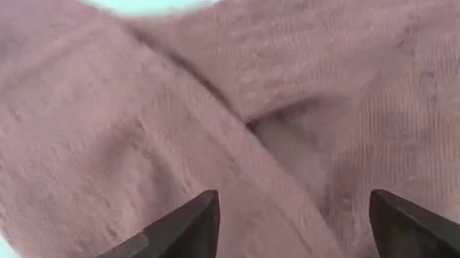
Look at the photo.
Q: Can you tell me the distance from the gripper's fingers to the bunched cloth at x=242, y=116? In centimetres, please.
A: 5.1 cm
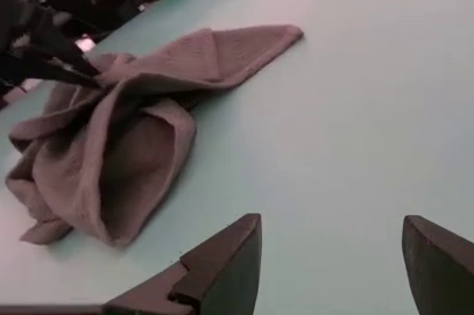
Q: Can you tell me the distance from the gripper's fingers to the towel at x=119, y=130? In centimetres, please.
A: 31.2 cm
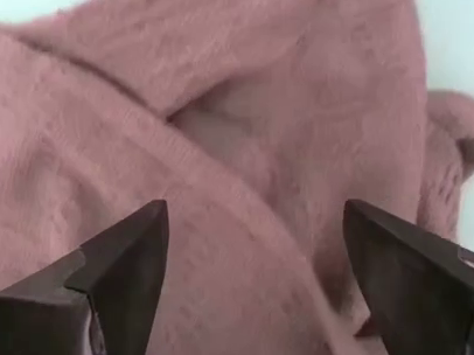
Q: Can you tell me the distance from the gripper's fingers to the cloth at x=195, y=92? In centimetres, please.
A: 6.3 cm
